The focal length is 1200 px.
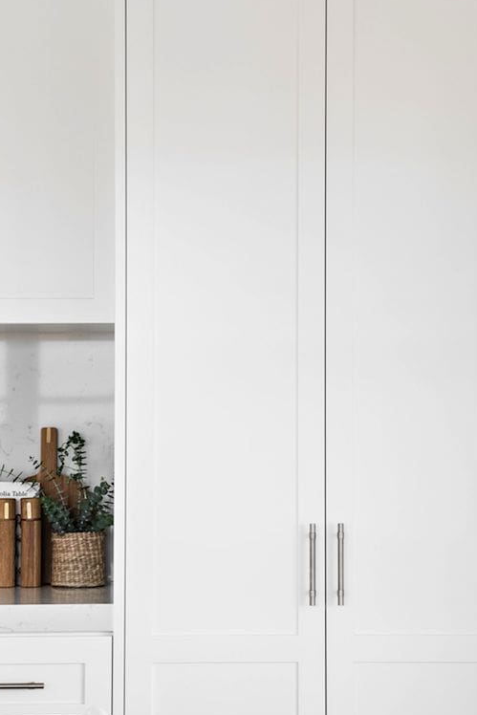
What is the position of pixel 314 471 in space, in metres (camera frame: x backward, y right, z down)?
(-2.82, 0.18, 0.27)

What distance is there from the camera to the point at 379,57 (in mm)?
2879

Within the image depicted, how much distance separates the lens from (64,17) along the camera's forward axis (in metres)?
3.09

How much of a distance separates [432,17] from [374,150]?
35cm

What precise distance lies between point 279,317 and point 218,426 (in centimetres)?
29

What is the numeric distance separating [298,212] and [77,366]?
946 mm

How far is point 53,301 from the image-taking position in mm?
3060

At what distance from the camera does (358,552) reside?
2.81m

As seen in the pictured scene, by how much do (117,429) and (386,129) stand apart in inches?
37.4

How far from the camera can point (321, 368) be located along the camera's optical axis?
2.83 meters

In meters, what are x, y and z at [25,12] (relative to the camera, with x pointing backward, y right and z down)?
(-3.09, -0.54, -0.88)

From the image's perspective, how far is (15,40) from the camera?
10.1 feet

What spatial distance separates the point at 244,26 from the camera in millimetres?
2880

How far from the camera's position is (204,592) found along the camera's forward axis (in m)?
2.81

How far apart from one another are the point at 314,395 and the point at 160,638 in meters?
0.68

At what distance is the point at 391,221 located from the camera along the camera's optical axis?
2.85 metres

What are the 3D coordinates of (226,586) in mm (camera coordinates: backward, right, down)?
(-2807, -29, 539)

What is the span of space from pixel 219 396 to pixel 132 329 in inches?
10.2
